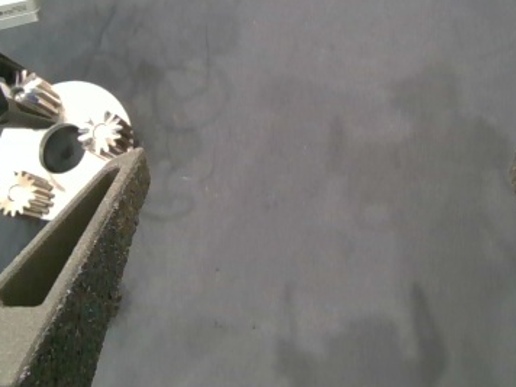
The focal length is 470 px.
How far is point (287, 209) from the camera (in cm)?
41.5
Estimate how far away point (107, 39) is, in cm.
48.4
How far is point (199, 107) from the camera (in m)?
0.45
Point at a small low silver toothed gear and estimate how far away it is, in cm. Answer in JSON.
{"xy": [23, 193], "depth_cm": 41.7}
